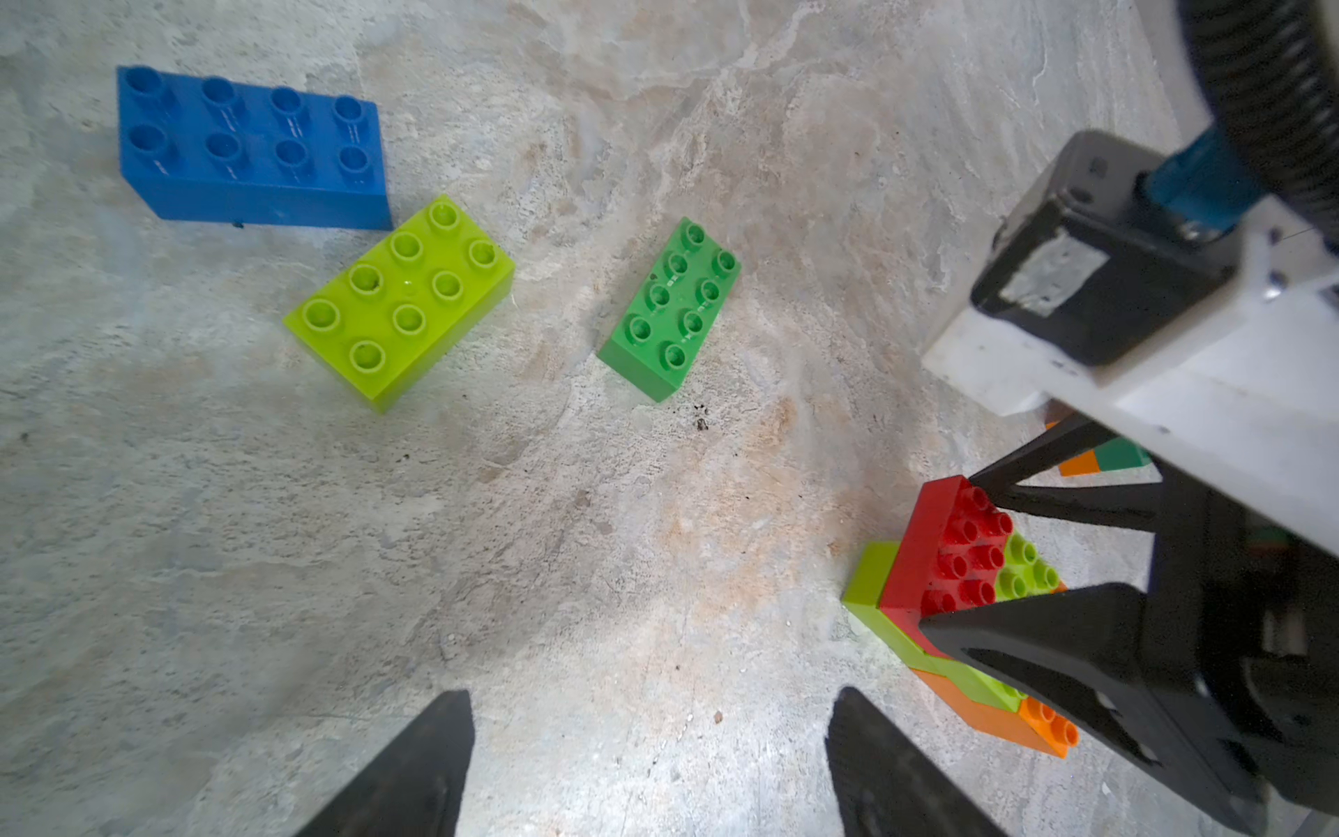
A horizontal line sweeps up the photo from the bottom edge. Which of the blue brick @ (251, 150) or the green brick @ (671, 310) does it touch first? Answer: The green brick
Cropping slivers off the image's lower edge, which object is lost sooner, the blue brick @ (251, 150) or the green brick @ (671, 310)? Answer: The green brick
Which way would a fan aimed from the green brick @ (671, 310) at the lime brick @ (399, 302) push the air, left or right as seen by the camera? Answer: Left
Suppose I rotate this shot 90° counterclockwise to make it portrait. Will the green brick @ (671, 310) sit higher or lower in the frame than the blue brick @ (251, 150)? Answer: Higher
